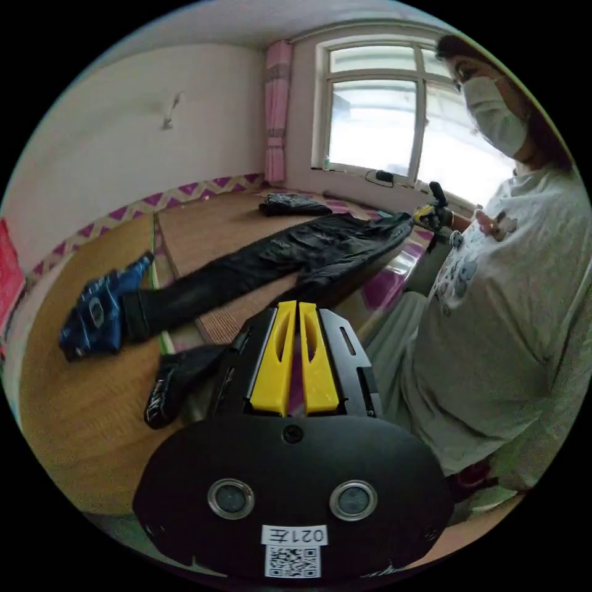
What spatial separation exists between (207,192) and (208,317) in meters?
2.440

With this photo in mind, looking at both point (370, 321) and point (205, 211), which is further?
point (205, 211)

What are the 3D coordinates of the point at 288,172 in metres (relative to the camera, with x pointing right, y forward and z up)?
(-0.150, 2.123, 1.880)

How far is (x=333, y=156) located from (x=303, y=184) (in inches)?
22.01

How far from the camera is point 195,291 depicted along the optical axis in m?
0.484

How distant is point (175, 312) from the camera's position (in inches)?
15.84

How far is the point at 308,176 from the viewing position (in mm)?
1977

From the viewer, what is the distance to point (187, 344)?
1.184 ft

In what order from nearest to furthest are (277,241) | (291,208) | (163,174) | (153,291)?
(153,291) → (277,241) → (291,208) → (163,174)

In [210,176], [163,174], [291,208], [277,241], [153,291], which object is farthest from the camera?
[210,176]

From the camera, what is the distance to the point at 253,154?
2.055 metres

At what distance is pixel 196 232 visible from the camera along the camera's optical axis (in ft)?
2.884

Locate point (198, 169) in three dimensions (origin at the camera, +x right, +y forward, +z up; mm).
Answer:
(-1340, 1700, 1789)

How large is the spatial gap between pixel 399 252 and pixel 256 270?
71.0 centimetres

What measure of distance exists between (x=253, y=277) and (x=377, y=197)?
5.819 ft

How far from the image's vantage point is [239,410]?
58 millimetres

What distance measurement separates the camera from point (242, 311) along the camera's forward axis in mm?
446

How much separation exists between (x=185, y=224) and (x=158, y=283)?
774 millimetres

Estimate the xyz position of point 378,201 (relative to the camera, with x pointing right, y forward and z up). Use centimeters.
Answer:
(86.4, 159.2, 109.0)

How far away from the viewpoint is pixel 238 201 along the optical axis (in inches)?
60.56

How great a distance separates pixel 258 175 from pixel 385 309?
9.515 feet

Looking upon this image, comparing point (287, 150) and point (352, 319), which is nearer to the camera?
point (352, 319)
